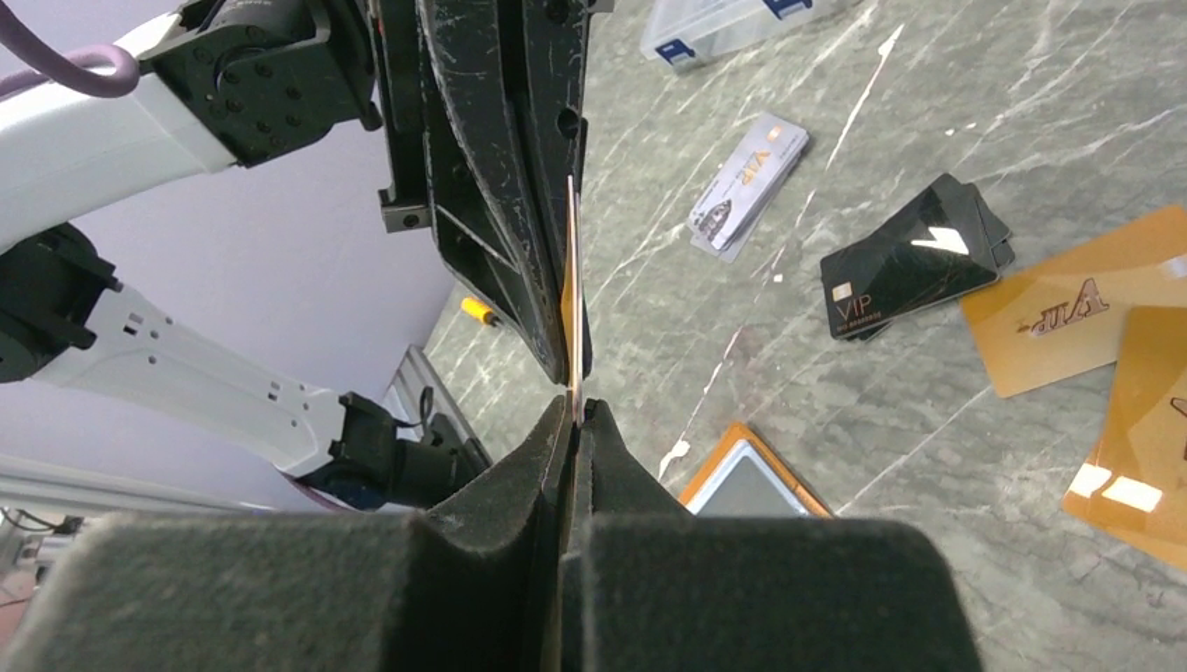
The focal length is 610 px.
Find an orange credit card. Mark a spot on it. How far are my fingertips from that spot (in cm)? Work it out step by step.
Where the fingertips would meet: pixel (581, 409), depth ≈ 14.9 cm
Orange credit card: pixel (1044, 318), depth ≈ 26.0 cm
Forward = object depth − fingertip depth = 26.0 − 14.9 = 11.1 cm
Right of the fingertips ≈ 19.6 cm
Down from the fingertips ≈ -2.5 cm
Distance = √(forward² + right² + down²) = √(11.1² + 19.6² + (-2.5)²) = 22.7 cm
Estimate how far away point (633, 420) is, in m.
0.44
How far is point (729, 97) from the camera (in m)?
0.49
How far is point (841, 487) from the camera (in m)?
0.30
